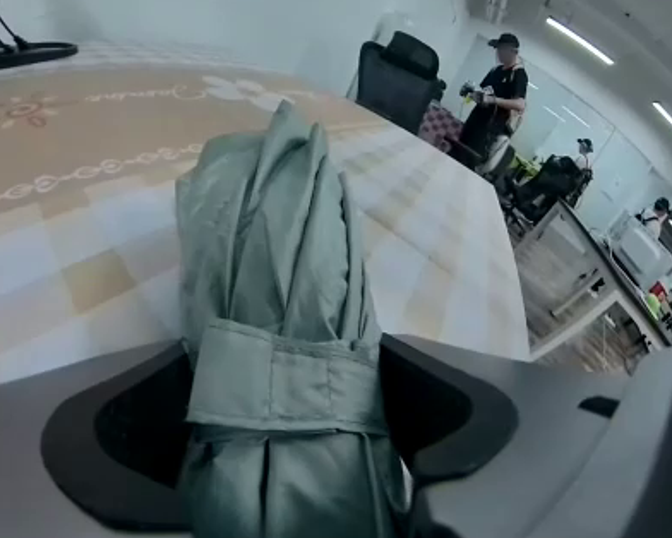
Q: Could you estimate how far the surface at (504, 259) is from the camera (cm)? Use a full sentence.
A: In camera coordinates, the surface at (504, 259) has a depth of 32.5 centimeters.
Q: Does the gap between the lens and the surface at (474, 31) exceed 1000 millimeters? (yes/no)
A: yes
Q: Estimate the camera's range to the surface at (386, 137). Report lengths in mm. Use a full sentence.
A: The estimated depth of the surface at (386, 137) from the camera is 485 millimeters.
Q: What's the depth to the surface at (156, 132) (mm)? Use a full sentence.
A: The surface at (156, 132) has a depth from the camera of 190 millimeters.
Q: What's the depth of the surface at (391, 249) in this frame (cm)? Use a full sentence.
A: The surface at (391, 249) lies at roughly 22.8 centimeters from the camera.
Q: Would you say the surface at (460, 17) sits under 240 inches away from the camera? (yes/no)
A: yes
